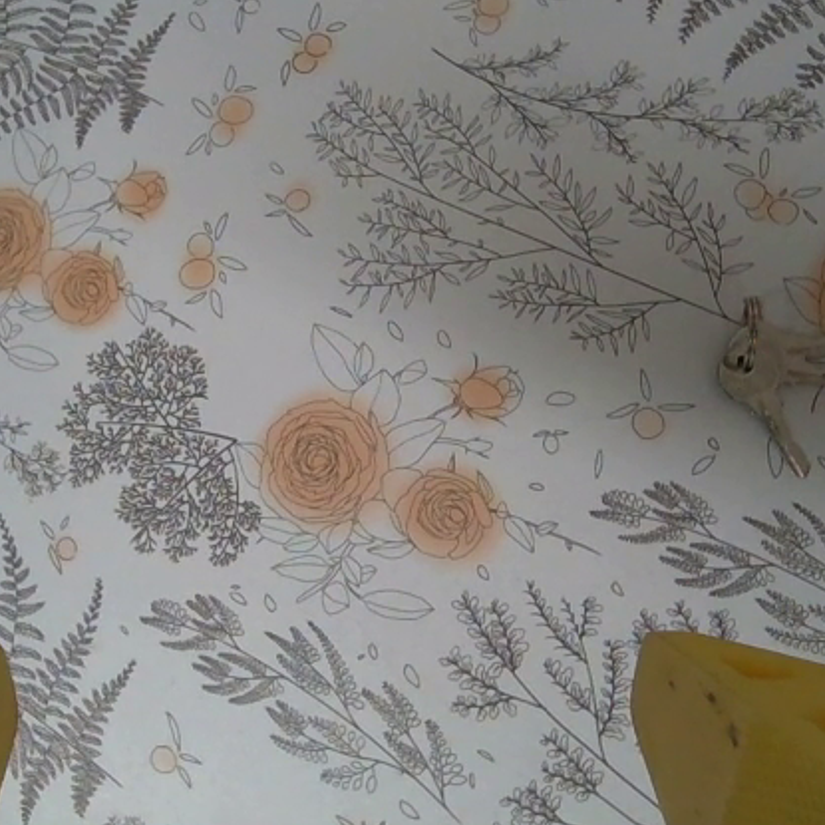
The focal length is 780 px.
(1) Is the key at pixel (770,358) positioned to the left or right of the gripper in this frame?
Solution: right
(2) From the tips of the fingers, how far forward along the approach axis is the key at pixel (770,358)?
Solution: 13.4 centimetres
